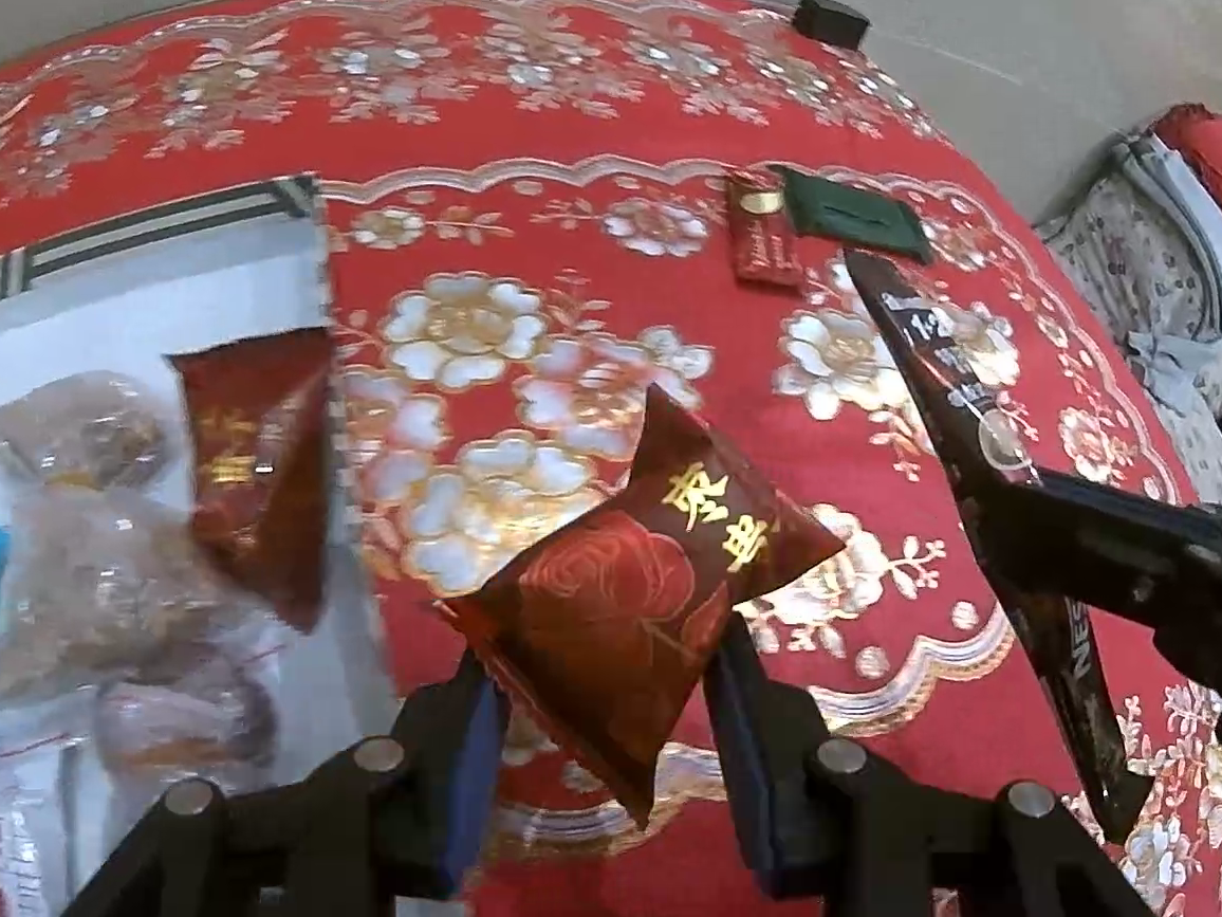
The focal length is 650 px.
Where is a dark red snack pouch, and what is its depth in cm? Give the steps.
Pixel: (649, 572)
Edge pixels: (535, 719), (768, 480)
Apparent span = √((768 - 535)² + (719 - 480)²) = 334 px
True span ≈ 5.8 cm
Depth = focal length · true span / apparent span = 650 · 5.8 / 334 = 11.3 cm
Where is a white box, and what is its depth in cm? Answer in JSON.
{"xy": [89, 306], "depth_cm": 19.3}
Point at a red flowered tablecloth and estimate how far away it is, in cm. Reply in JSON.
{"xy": [511, 266], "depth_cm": 25.1}
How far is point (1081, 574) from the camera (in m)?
0.09
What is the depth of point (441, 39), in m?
0.35
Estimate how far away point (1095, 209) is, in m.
0.89
